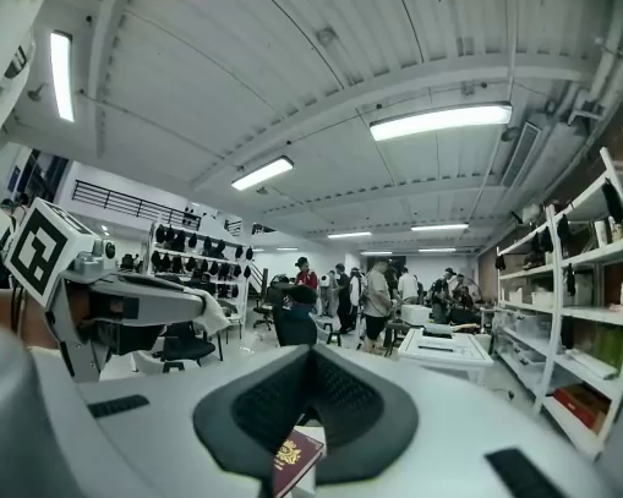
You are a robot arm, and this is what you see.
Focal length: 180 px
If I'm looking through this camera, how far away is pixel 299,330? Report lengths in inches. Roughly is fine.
I'd say 40 in.
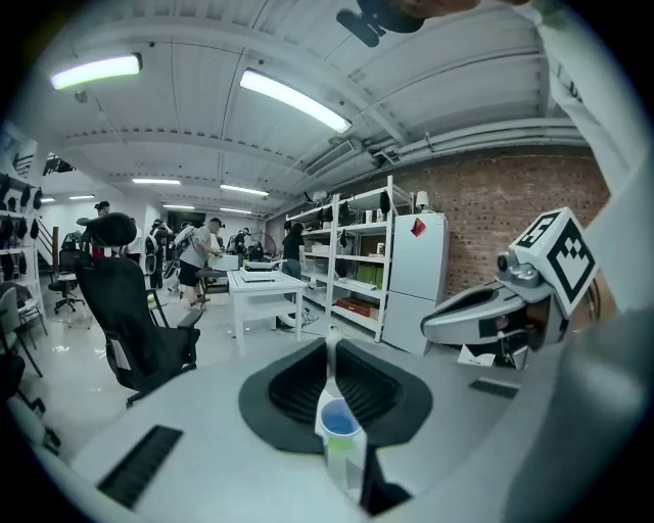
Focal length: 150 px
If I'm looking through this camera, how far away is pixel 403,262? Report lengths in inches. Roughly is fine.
I'd say 61 in.
